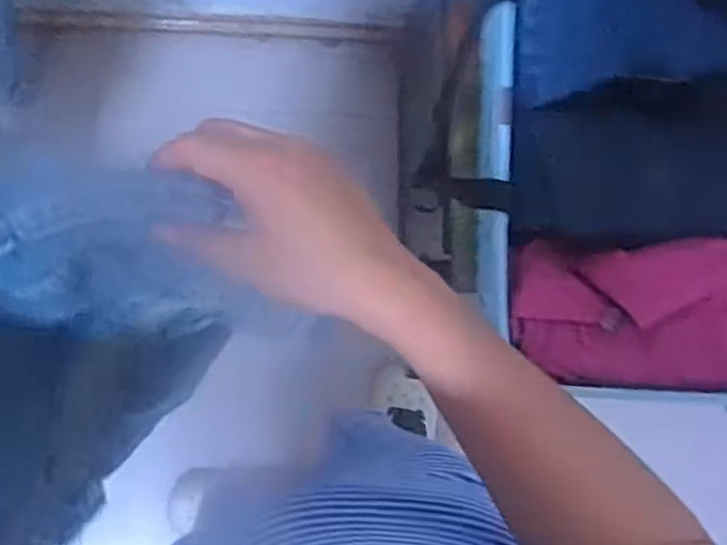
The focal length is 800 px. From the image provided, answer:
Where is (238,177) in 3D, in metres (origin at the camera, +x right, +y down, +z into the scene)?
(-0.057, -0.044, 0.371)

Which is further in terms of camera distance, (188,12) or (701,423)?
(701,423)

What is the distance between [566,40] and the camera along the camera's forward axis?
0.646 m

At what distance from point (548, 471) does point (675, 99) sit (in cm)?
49.0

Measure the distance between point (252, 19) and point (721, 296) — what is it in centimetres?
106.2

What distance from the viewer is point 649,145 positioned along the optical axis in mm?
647

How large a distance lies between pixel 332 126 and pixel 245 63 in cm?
20.5

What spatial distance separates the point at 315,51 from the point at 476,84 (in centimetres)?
86.2

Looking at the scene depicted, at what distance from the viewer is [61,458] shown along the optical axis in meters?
0.571

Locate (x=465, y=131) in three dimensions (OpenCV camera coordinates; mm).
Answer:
(94, -127, 716)

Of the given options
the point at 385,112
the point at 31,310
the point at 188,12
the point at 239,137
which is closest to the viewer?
the point at 239,137

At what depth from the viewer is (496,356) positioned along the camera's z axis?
41.0 centimetres

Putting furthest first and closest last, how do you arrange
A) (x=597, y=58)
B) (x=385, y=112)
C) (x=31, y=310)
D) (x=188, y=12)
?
(x=385, y=112) > (x=188, y=12) > (x=597, y=58) > (x=31, y=310)

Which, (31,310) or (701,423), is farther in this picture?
(701,423)

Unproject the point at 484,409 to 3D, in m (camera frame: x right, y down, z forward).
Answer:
(0.058, 0.066, 0.380)

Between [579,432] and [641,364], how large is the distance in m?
0.257

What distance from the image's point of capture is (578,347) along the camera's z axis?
2.059 feet

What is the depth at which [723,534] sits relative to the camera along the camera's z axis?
1685mm

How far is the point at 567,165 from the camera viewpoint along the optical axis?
65.1 centimetres

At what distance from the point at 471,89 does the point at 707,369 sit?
12.20 inches

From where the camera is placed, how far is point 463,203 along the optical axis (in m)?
0.719

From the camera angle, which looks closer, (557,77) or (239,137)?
(239,137)

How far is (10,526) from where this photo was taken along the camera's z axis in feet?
1.680
